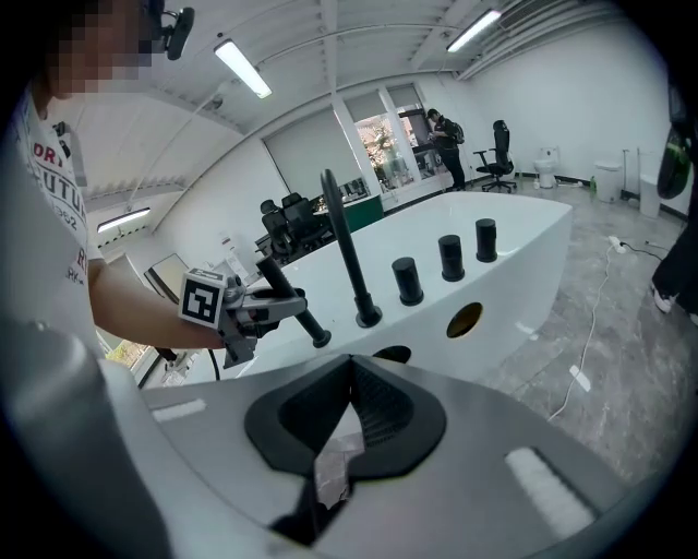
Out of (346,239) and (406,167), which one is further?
(406,167)

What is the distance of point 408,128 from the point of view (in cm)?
268.0

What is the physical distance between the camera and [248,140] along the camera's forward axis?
2.40m

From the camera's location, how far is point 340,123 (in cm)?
253.1

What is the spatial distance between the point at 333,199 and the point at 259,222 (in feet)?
12.21

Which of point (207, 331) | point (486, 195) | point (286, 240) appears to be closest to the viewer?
point (207, 331)

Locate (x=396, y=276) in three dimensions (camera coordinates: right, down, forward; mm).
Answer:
(75, 2, 284)

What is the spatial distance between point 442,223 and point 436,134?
3.09m

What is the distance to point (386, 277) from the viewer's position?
41.7 cm

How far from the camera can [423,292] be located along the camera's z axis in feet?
1.01

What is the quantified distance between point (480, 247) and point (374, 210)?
2628 mm

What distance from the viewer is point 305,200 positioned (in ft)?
8.30

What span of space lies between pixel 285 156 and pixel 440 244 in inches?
147.48

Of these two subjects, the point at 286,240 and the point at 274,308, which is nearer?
the point at 274,308

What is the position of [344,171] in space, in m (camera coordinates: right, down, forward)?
(-0.198, -2.127, 3.056)

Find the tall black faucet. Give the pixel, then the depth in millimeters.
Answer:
(347,252), 258 millimeters

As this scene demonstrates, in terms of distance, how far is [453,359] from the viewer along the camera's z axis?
13.42 inches

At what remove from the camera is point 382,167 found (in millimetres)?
3048
